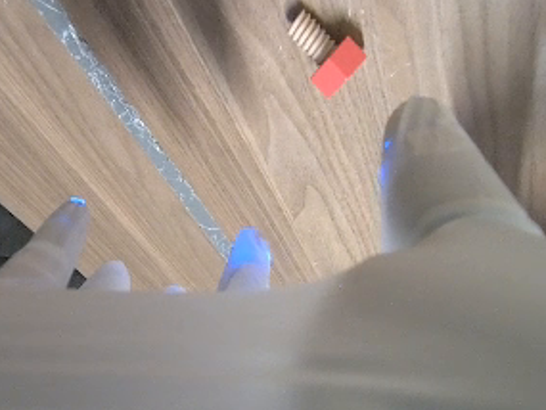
**Question:** Tell me the distance from the viewpoint to the spot at <474, 64>. No need to be exact. Tell me briefly.
**Answer:** 0.21 meters from the camera.

**Question:** Camera-to-spot at <104, 246> range? No need to be exact. Tell me briefly.
**Answer:** I'd say 0.43 meters.

**Question:** How far is the spot at <27, 41> from me, looking through this camera? No need to be exact. Tell me briefly.
**Answer:** Estimated at 0.24 meters.

**Question:** what depth is the spot at <209, 62> at
No need to be exact. Tell me briefly.
**Answer:** The depth is 0.23 meters.

**Question:** What's the depth of the spot at <140, 58> in this frame? No need to be exact. Tell me briefly.
**Answer:** Looks like 0.24 meters.

**Question:** the depth at the spot at <376, 89>? No need to be exact. Tell me briefly.
**Answer:** It's roughly 0.22 meters from the lens.

**Question:** What's the distance between the spot at <474, 64> and the spot at <60, 8>? No need to be exact. Tell me briefly.
**Answer:** About 0.20 meters, straight-line.

